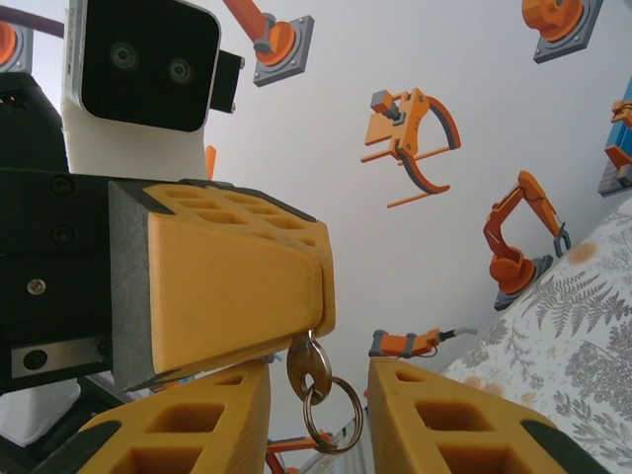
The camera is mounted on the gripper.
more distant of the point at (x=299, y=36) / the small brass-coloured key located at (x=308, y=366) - the point at (x=299, y=36)
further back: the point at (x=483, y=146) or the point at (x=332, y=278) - the point at (x=483, y=146)
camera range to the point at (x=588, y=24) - 56.7 centimetres
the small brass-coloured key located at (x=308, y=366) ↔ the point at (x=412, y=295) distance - 59.5 centimetres
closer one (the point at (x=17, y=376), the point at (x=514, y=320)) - the point at (x=17, y=376)
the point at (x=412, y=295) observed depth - 65.7 centimetres
